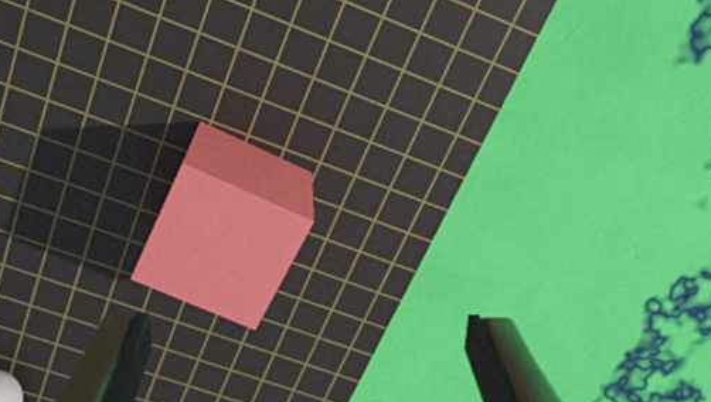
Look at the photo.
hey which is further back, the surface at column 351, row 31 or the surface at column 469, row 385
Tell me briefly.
The surface at column 469, row 385.
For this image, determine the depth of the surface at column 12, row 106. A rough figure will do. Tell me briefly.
The surface at column 12, row 106 sits about 28 centimetres away.
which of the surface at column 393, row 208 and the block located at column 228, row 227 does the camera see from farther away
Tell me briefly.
The surface at column 393, row 208, it's more distant.
